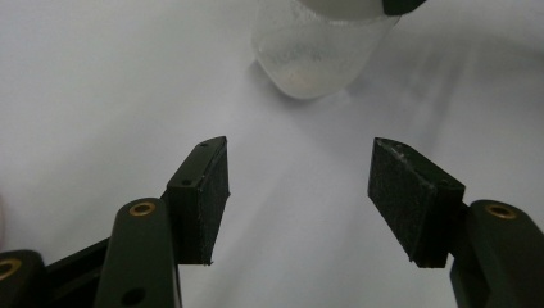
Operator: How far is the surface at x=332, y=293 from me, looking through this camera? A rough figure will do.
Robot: Approx. 6in.
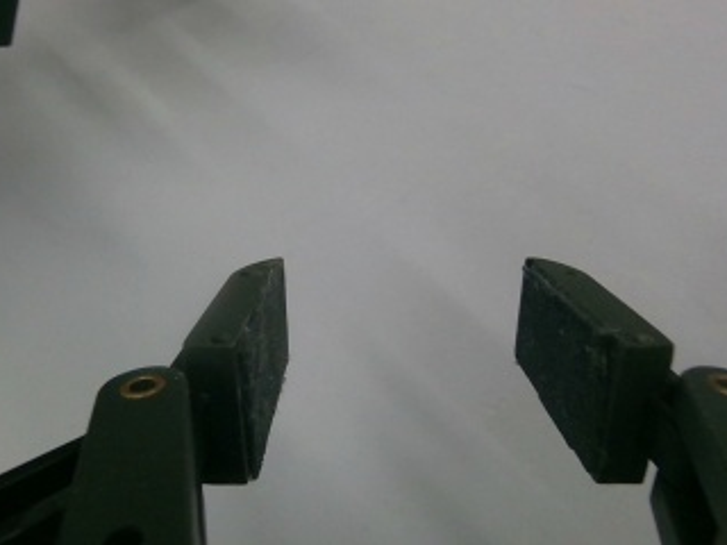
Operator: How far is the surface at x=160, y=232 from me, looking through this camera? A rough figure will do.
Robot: Approx. 8in.
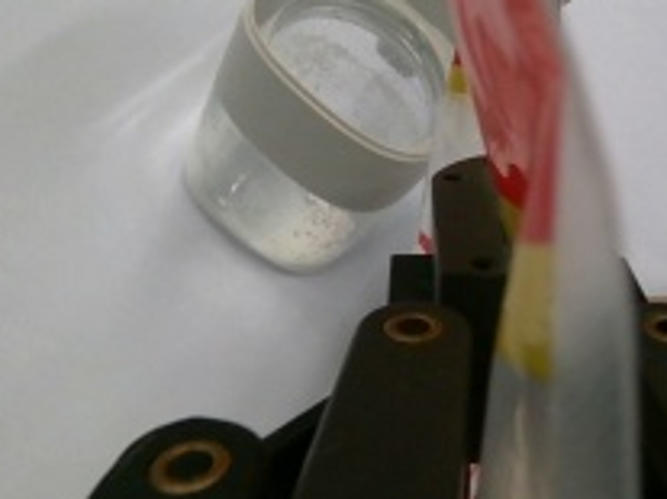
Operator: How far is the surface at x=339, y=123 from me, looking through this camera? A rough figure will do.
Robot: Approx. 7in.
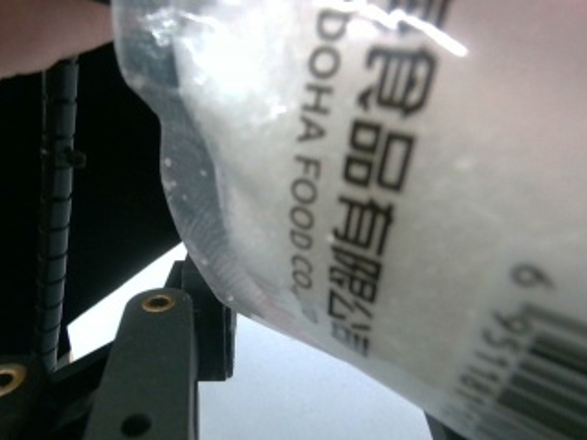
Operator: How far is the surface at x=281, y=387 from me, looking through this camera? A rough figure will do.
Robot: Approx. 10in.
